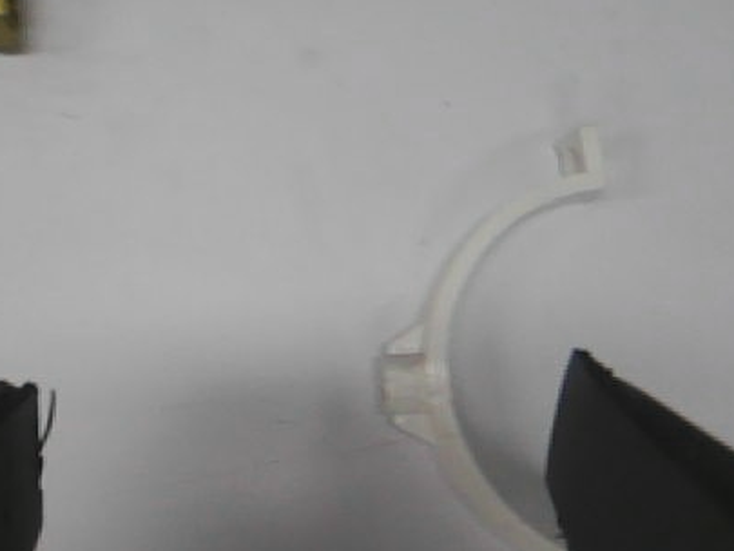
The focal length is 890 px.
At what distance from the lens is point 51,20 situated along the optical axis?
0.277 meters

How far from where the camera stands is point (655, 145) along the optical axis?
303mm

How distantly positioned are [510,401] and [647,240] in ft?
0.231

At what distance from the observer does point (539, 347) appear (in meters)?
0.288

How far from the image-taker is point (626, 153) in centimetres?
30.1

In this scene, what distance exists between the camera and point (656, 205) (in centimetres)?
30.0

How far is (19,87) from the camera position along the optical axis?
272 millimetres

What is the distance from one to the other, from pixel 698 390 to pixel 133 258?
0.182 meters

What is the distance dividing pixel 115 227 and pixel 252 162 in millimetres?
48

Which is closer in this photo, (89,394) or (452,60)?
(89,394)

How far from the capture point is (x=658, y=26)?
307 millimetres

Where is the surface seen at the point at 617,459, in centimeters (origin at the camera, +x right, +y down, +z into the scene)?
(2.8, 2.1, 10.6)

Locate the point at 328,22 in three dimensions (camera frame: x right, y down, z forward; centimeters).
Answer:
(-1.3, -8.4, 29.2)

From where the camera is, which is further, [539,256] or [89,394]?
[539,256]

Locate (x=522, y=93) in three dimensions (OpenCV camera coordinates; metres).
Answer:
(0.052, -0.061, 0.299)

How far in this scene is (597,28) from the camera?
306mm

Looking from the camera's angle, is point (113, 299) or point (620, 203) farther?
point (620, 203)

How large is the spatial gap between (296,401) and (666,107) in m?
0.157

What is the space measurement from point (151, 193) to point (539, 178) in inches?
4.96

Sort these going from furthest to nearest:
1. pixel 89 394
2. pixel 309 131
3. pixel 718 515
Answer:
1. pixel 309 131
2. pixel 89 394
3. pixel 718 515

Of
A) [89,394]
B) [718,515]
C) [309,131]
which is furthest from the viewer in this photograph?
[309,131]

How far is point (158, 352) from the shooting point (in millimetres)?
268

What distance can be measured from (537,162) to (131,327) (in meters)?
0.141
